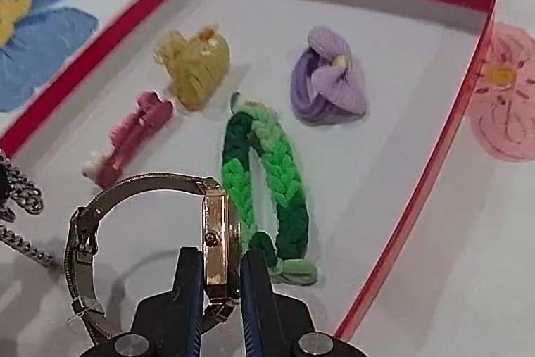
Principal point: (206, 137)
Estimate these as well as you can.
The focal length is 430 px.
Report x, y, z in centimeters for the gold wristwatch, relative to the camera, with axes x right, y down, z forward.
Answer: -3.6, 3.9, 19.3
